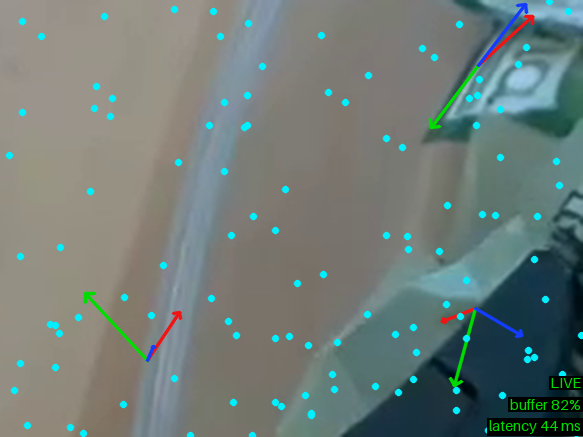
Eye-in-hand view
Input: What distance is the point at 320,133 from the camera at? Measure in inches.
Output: about 6.4 inches
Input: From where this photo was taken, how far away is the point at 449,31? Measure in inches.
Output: about 6.2 inches
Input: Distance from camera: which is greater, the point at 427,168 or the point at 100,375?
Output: the point at 100,375
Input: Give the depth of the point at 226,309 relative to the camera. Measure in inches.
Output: about 6.4 inches
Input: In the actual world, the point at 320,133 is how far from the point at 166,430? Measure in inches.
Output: about 2.2 inches
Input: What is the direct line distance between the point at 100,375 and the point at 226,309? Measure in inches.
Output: about 1.2 inches
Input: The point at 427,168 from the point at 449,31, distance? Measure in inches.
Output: about 1.0 inches
